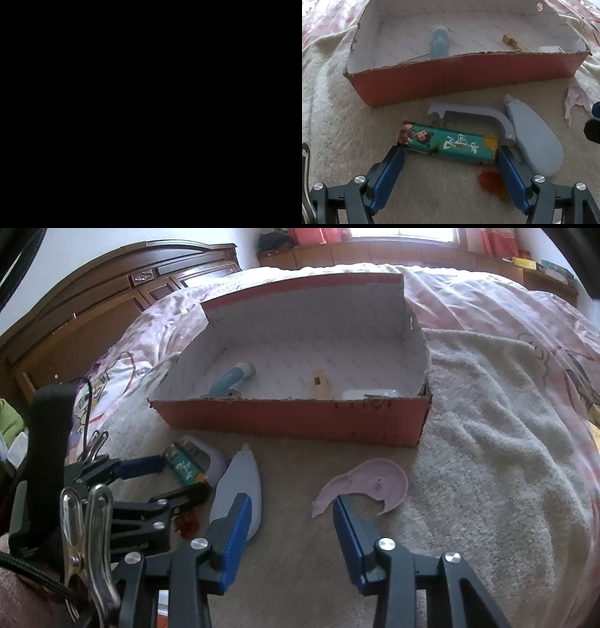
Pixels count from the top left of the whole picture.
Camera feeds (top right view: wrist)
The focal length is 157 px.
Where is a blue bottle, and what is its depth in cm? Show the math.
Position in the image: (440, 43)
Edges: (430, 43), (450, 44)
Apparent span = √((450 − 430)² + (44 − 43)²) = 20 px
Actual span ≈ 1.9 cm
Distance from the camera = focal length × actual span ÷ apparent span = 157 × 1.9 ÷ 20 = 14.9 cm
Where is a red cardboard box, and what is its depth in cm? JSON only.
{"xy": [463, 78], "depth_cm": 13.0}
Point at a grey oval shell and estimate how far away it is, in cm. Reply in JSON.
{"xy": [535, 139], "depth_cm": 11.8}
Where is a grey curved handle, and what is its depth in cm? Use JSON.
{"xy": [475, 109], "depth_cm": 12.5}
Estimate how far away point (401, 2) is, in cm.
19.4
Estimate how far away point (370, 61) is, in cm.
15.9
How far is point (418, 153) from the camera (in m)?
0.121
